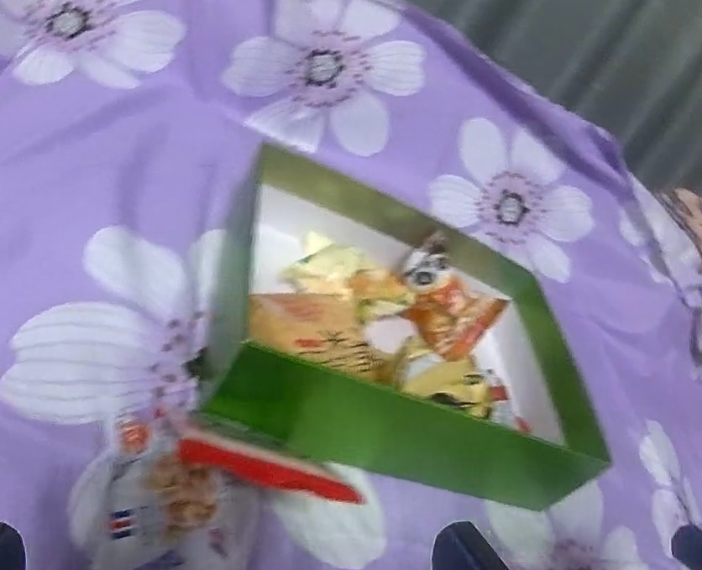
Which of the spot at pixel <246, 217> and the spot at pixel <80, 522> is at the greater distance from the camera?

The spot at pixel <246, 217>

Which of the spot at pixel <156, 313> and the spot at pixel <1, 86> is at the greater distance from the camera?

The spot at pixel <1, 86>

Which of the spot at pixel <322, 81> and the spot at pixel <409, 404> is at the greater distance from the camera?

The spot at pixel <322, 81>

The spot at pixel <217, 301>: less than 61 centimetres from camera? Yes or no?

Yes

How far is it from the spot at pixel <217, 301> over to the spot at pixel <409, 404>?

About 12.9 centimetres

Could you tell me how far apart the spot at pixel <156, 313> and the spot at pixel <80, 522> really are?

About 13.4 centimetres

